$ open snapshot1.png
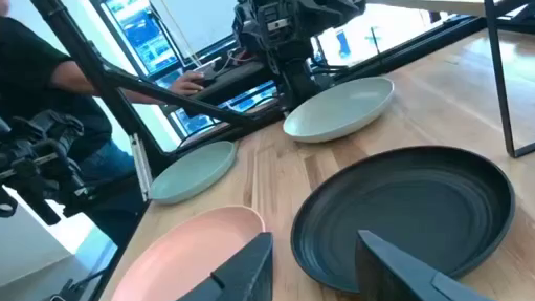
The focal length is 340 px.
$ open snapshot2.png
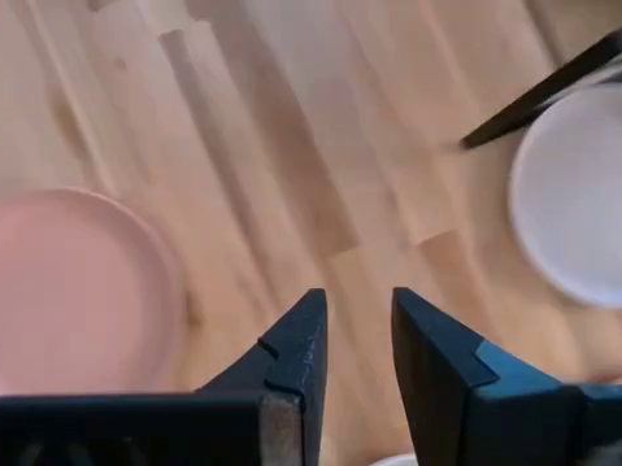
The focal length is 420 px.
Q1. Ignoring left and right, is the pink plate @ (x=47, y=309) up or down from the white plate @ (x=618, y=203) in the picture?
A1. Down

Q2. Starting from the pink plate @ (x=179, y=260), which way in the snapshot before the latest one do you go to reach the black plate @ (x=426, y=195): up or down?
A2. Up

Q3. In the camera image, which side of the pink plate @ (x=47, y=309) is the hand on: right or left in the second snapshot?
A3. Right

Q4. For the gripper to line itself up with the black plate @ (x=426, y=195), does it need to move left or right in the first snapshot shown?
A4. Right

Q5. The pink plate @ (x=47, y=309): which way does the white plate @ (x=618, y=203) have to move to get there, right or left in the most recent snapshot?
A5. Left

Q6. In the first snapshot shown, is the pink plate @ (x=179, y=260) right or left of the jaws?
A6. Left

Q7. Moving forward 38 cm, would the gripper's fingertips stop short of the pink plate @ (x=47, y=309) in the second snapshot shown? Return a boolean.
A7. False

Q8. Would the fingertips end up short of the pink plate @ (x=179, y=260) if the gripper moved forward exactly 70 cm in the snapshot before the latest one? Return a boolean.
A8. False

